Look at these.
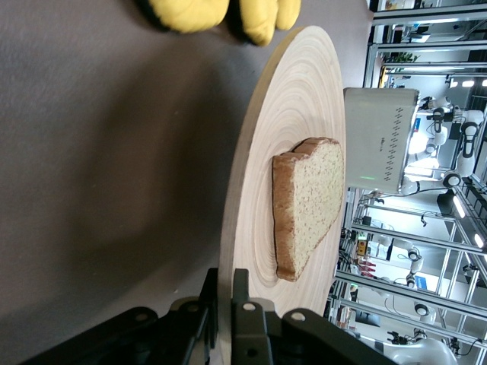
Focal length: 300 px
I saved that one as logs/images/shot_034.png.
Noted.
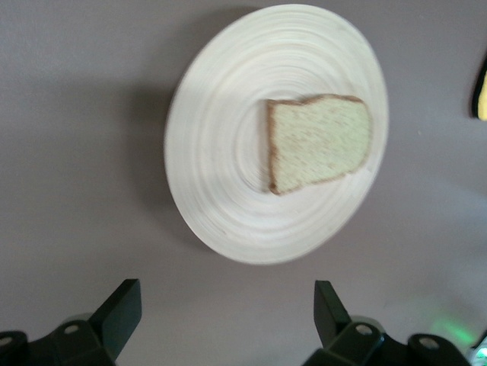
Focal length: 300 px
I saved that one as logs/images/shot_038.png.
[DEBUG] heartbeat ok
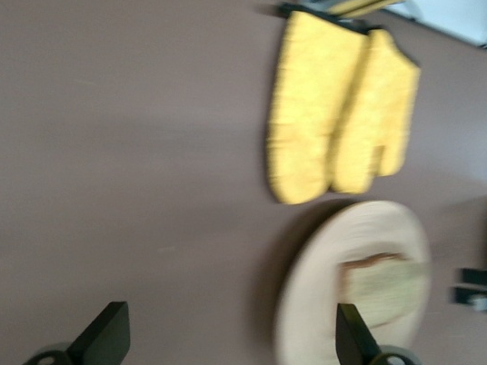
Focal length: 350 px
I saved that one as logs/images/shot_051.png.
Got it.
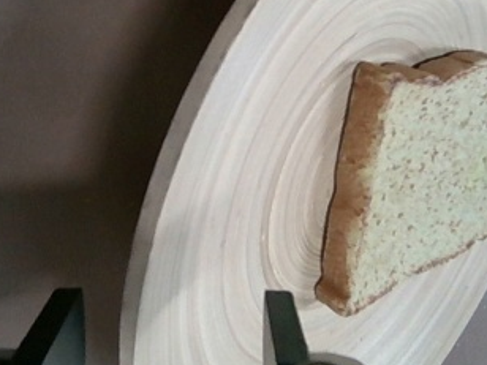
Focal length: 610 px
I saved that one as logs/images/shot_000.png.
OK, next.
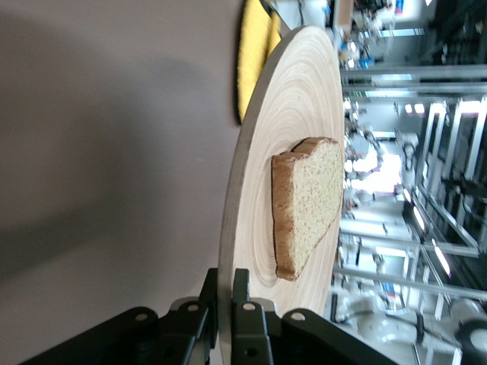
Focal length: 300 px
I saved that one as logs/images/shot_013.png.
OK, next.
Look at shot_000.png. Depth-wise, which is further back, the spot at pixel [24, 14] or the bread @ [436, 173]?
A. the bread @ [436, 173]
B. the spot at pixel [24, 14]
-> A
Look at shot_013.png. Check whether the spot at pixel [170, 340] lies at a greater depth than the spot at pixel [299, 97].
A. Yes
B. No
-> B
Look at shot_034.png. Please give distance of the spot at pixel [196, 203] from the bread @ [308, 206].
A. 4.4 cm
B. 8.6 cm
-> B
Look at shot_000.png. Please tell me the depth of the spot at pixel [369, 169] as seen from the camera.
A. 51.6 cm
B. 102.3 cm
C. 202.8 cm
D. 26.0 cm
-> D
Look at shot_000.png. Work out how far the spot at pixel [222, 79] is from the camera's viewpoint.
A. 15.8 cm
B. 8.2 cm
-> A
